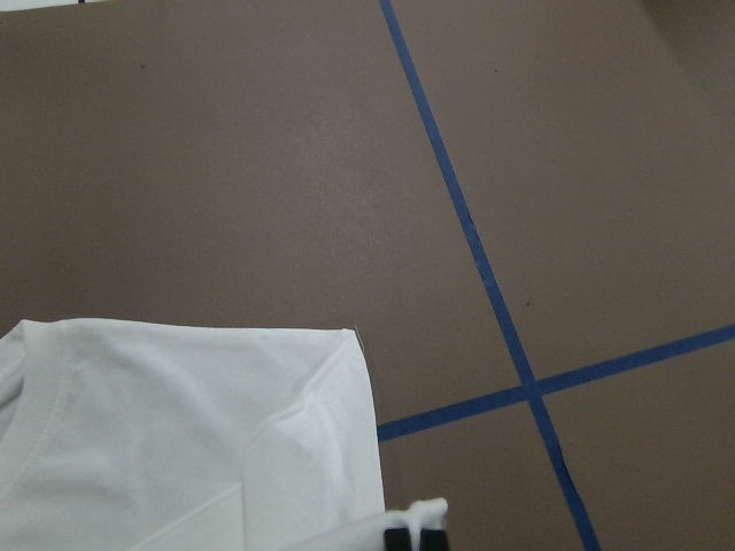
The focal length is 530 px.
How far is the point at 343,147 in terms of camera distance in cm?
41.3

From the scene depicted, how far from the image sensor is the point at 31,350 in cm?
32.9

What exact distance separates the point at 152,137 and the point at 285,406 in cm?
22.7

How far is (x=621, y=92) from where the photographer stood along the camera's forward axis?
0.466 metres

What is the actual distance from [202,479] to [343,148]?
253mm

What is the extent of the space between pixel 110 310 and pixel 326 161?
18.5cm

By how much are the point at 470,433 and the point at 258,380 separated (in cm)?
13.8

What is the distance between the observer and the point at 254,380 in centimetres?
33.7

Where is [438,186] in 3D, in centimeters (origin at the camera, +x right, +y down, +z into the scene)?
(5.3, -6.7, 40.8)

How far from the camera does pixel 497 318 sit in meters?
0.370

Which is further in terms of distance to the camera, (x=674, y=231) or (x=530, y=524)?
(x=674, y=231)

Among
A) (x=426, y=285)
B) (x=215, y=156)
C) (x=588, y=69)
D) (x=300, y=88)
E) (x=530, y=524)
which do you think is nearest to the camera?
(x=530, y=524)

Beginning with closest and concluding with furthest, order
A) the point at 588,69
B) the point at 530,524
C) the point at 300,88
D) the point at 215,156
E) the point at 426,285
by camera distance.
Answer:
1. the point at 530,524
2. the point at 426,285
3. the point at 215,156
4. the point at 300,88
5. the point at 588,69

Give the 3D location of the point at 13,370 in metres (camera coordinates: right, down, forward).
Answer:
(-0.218, 0.059, 0.324)

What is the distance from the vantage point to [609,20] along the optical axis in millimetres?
501

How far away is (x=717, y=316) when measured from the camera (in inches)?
15.29

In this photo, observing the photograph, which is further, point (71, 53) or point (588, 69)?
point (588, 69)

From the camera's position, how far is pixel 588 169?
1.408ft

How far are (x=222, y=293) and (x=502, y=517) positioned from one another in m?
0.227

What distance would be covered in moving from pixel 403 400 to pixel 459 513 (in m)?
0.074

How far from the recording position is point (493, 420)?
34.2 centimetres

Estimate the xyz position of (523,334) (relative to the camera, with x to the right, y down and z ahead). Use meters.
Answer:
(0.106, 0.042, 0.367)

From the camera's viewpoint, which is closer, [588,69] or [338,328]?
[338,328]
